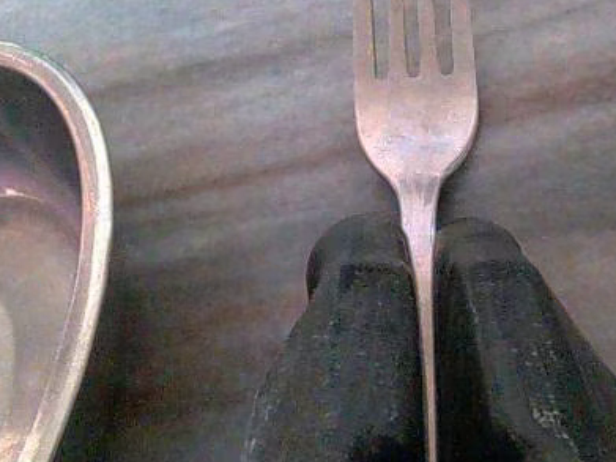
Quick one: depth of the surface at (122, 126) in centimetres? Round it. -> 15 cm
I need the depth offset of the surface at (148, 199) relative to the surface at (577, 104), please. In centimetres, please. Round it. -> 3 cm
Which of the surface at (355, 234) and the surface at (268, 95) is at the front, depth-wise? -> the surface at (355, 234)
